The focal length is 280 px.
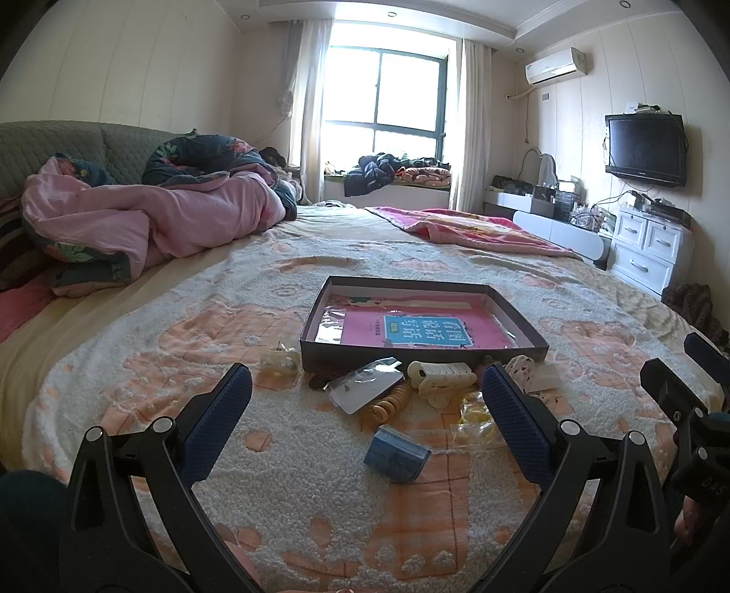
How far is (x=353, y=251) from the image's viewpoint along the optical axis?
79.7cm

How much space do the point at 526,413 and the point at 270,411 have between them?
223 millimetres

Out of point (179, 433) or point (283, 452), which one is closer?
point (179, 433)

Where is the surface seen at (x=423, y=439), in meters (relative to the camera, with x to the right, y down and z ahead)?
(0.052, 0.128, 0.217)

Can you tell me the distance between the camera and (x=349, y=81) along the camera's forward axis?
9.319 feet

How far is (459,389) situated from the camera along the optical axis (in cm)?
27.2

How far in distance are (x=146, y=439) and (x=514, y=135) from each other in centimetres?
373.2

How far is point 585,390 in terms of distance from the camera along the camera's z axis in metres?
0.254

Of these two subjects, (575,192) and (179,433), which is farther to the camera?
(575,192)

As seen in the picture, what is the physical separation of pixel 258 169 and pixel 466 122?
247.1 cm

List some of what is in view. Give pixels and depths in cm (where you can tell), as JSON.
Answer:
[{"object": "pink quilt", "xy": [151, 219], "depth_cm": 57.0}, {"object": "small blue box", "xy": [396, 454], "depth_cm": 17.6}, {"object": "wall television", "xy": [645, 148]}, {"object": "shallow dark box", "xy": [424, 354]}, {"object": "clear packet", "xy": [365, 388]}, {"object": "orange coil tie", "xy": [389, 404]}]

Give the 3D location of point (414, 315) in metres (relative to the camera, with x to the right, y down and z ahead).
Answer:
(0.080, 0.040, 0.448)

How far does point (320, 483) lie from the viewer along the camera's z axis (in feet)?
0.555

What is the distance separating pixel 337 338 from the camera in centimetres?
37.3

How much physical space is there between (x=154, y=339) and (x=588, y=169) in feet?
9.373

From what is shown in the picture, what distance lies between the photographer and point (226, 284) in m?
0.524

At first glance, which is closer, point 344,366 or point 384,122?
point 344,366

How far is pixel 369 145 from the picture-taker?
123.88 inches
